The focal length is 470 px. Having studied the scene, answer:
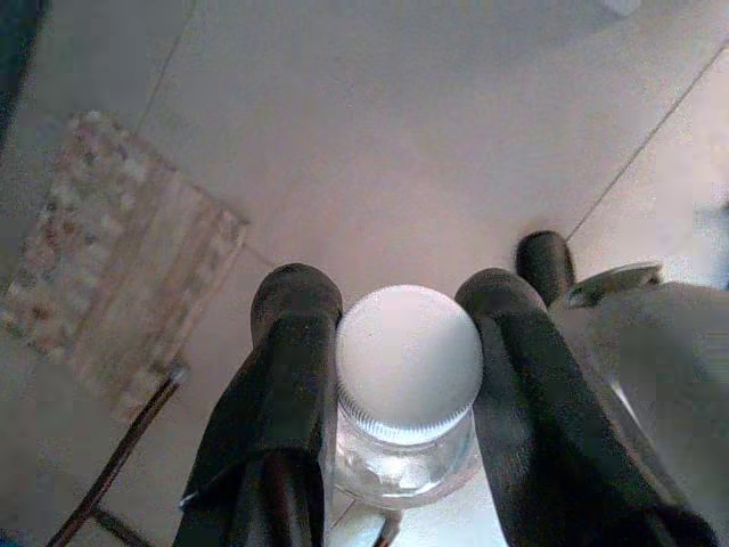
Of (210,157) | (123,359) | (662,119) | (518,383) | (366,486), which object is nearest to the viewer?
(518,383)

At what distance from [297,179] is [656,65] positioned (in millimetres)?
459

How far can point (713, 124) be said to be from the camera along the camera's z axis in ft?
1.749

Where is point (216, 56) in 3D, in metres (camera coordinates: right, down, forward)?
(-0.209, -0.294, 0.625)

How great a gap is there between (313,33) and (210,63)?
154mm

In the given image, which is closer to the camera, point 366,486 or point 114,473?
point 366,486

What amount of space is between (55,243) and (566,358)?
34.07 inches

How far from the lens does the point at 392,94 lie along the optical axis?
588mm

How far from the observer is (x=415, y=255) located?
0.629 metres

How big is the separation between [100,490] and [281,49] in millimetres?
681

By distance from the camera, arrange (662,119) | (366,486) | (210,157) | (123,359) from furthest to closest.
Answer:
1. (123,359)
2. (210,157)
3. (662,119)
4. (366,486)

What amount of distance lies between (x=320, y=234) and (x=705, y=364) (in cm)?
51.6

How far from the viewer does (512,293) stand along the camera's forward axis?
8.7cm

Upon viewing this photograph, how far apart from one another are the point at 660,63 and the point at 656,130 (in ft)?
0.246

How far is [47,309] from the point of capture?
0.775 m

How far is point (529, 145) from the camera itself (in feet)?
1.875

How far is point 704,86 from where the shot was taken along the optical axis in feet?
1.726

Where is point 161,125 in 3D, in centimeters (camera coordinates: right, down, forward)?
(-30.2, -21.1, 66.4)

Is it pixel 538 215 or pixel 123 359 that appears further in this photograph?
pixel 123 359

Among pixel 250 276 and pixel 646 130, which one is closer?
pixel 646 130

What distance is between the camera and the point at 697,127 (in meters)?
0.536

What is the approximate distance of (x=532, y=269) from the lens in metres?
0.582

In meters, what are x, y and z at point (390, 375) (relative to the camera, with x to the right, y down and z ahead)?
(0.004, 0.018, 0.081)
